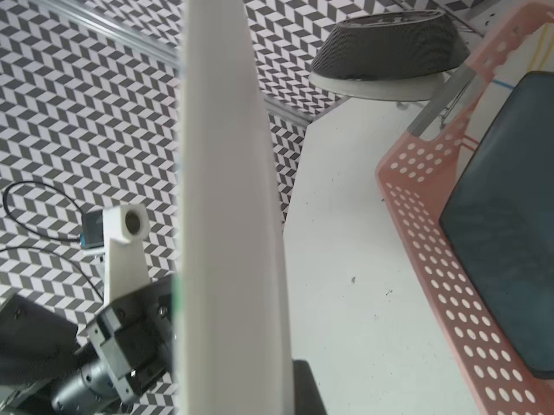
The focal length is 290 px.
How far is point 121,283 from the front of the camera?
23.4 centimetres

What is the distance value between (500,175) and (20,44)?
862mm

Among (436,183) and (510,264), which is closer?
(510,264)

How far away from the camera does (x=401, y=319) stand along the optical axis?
0.384 m

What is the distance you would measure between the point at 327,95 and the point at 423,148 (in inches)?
17.03

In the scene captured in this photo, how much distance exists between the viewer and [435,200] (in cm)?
36.6

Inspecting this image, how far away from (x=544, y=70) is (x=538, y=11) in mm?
47

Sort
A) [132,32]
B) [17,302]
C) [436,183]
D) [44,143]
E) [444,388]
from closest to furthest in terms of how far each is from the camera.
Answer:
[17,302] < [444,388] < [436,183] < [44,143] < [132,32]

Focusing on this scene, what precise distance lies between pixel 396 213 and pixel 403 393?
0.198 metres

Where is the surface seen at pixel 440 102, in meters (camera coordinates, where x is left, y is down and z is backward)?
(-0.172, -0.106, -0.325)

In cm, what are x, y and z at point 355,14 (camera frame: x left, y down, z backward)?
(-13.4, -31.4, -51.4)

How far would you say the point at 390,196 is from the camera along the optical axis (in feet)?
1.159

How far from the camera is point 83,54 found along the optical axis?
2.072 feet

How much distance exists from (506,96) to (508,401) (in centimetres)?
24.5

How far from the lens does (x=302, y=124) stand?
2.850 ft

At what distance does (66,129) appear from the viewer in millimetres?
615

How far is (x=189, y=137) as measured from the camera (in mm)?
63

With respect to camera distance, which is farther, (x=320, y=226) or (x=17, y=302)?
(x=320, y=226)

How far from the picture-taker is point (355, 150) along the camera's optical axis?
1.888ft

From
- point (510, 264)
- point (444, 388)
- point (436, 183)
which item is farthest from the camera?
point (436, 183)

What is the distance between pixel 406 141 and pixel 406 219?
93 mm

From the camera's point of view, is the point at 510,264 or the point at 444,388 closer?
the point at 510,264

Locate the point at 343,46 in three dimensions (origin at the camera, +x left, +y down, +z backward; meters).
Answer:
(-0.074, -0.171, -0.335)
